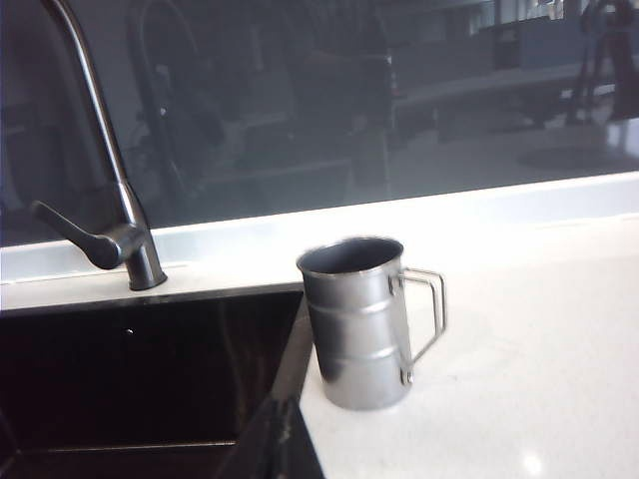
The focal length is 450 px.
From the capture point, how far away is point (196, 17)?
0.56m

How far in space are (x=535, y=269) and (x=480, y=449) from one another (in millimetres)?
262

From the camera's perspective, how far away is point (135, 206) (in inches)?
22.88

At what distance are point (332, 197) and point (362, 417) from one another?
0.37 metres

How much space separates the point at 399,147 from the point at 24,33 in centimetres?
50.9

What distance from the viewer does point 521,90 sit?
0.56 metres

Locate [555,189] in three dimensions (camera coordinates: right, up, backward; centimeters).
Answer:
(28.8, 6.1, -57.0)

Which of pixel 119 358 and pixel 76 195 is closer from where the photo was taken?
pixel 119 358

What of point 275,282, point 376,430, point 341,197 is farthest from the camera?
point 341,197

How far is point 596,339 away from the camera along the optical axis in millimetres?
351

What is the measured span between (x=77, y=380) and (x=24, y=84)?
0.40m

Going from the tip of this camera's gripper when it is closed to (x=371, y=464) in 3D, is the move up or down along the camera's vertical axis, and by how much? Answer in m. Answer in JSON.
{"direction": "down", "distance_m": 0.097}

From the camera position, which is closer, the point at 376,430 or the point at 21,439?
the point at 376,430

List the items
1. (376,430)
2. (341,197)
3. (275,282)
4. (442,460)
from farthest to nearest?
(341,197), (275,282), (376,430), (442,460)

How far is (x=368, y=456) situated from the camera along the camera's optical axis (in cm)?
27.7

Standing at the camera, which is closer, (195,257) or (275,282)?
(275,282)

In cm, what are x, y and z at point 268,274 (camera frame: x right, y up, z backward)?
(-7.3, -4.7, -57.7)

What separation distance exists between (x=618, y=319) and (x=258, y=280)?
37.4cm

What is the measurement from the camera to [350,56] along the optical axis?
564 millimetres

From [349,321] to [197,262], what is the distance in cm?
42.1

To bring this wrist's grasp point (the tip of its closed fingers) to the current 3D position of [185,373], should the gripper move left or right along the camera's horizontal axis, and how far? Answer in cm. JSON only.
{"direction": "left", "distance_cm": 16.1}

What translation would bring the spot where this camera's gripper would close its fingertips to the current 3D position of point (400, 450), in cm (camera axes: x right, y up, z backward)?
(5.5, -9.2, -18.2)

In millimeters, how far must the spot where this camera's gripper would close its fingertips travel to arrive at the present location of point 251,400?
492

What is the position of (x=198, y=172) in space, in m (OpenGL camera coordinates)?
(-0.177, 0.092, -0.634)

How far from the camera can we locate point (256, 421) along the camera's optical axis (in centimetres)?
8.6

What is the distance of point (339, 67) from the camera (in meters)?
0.57

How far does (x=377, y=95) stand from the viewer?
57.7 cm
